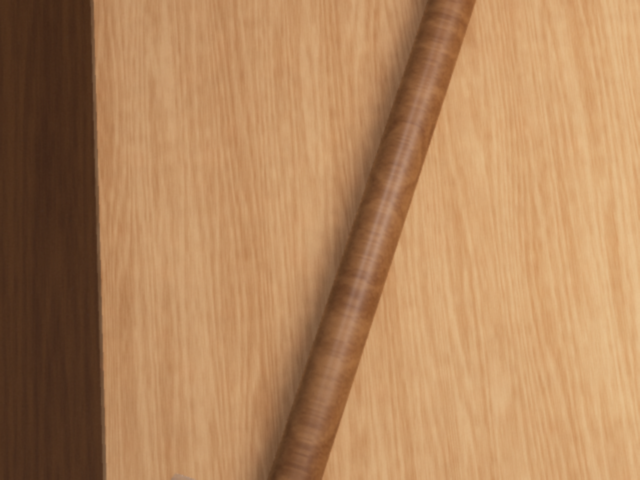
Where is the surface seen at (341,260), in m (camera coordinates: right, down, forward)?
(0.011, 0.010, 0.793)

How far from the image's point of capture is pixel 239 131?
0.837 m

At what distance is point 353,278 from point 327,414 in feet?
0.230

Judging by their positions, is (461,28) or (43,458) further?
(43,458)

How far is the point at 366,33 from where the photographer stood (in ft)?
2.812

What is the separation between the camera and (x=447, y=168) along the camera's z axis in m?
0.828

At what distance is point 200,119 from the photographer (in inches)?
33.04

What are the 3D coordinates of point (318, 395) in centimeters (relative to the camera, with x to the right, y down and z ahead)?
(-0.1, 7.5, 75.9)

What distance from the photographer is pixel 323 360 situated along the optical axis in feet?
2.512

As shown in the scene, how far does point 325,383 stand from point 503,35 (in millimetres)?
226

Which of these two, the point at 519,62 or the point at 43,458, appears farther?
the point at 43,458

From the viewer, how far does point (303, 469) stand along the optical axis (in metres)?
0.746

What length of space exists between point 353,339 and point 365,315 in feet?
0.047

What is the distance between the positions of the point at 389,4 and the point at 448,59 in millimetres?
58

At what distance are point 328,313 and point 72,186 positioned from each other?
2.611 feet

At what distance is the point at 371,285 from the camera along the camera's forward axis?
0.781 m

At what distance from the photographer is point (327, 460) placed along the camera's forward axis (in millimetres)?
759

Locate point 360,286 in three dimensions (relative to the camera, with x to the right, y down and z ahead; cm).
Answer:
(2.0, 2.3, 77.8)

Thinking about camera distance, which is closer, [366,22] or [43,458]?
[366,22]

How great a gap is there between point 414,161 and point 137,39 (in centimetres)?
17.1

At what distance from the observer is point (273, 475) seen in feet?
2.460
